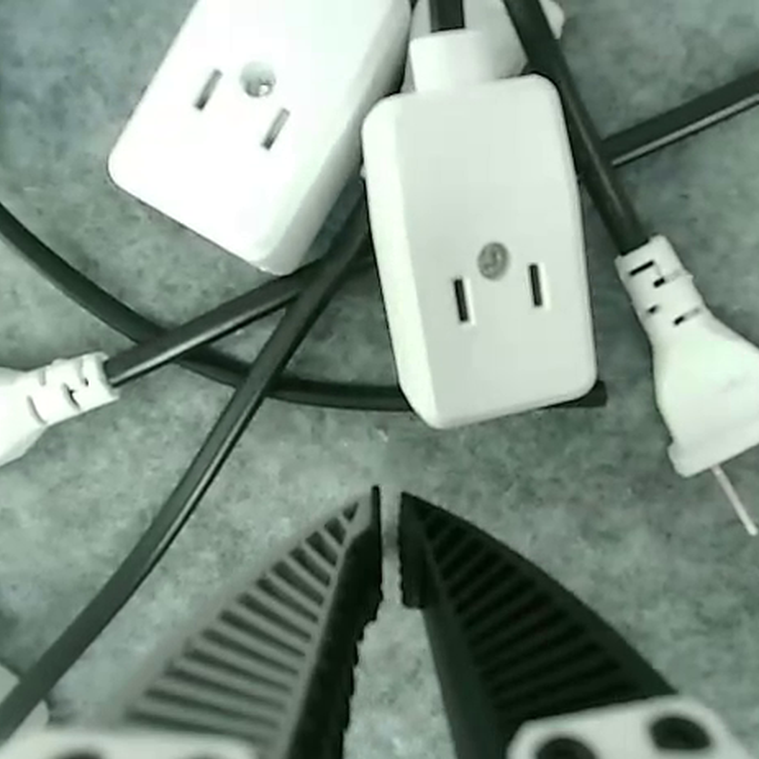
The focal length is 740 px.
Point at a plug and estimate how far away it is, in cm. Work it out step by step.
Location: (725, 400)
Opposite edges: (669, 428), (757, 347)
Apparent size = √((757 - 669)² + (428 - 347)²) = 120 px
True size ≈ 1.9 cm
Depth = focal length · true size / apparent size = 740 · 1.9 / 120 = 11.7 cm
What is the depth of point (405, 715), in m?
0.147
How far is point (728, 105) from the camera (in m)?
0.122
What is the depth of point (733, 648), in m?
0.140
